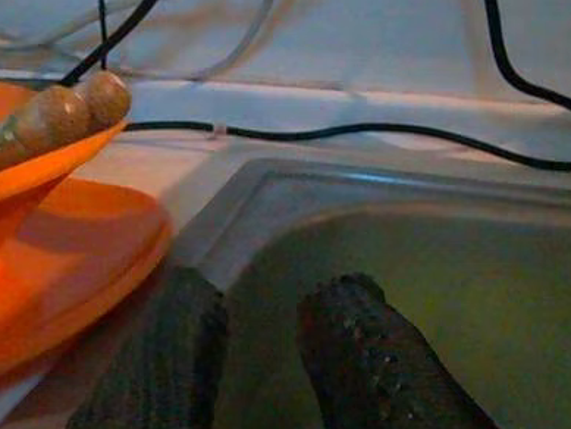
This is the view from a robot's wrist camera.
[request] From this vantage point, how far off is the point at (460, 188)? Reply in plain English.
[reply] Approximately 33.3 centimeters.
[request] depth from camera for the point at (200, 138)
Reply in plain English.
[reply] About 40.3 centimeters from the camera.
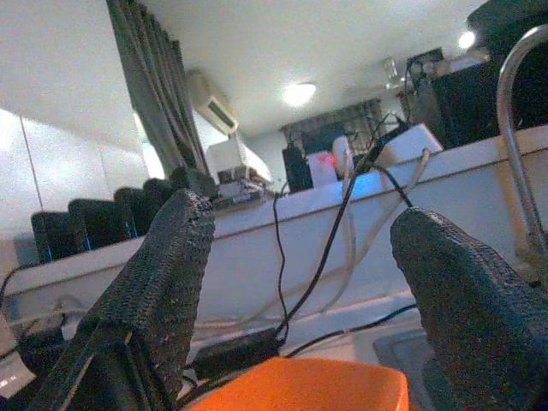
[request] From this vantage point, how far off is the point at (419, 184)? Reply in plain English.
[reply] Approximately 51.5 centimeters.
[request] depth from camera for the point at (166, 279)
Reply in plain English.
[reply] About 7.0 centimeters from the camera.
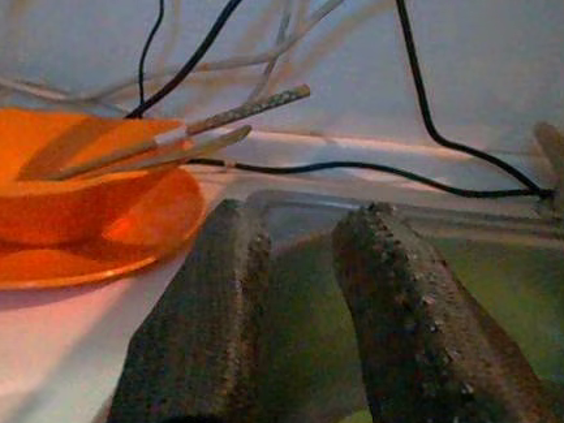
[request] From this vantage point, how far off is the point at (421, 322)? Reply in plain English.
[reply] Approximately 6.9 centimeters.
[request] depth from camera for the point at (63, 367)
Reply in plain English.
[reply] About 22.2 centimeters from the camera.
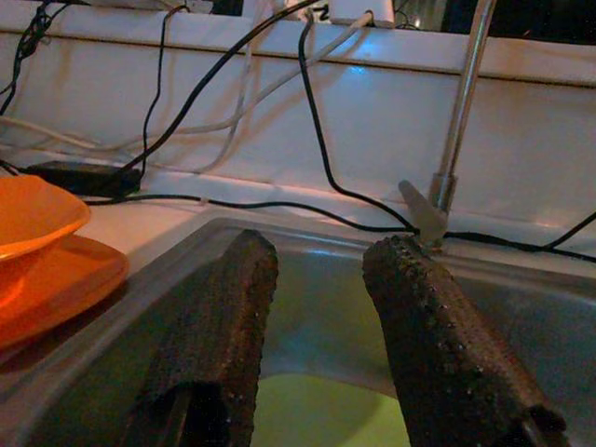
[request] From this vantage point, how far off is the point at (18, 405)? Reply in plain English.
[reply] Approximately 17.4 centimeters.
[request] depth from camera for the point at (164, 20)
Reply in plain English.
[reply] About 42.8 centimeters from the camera.
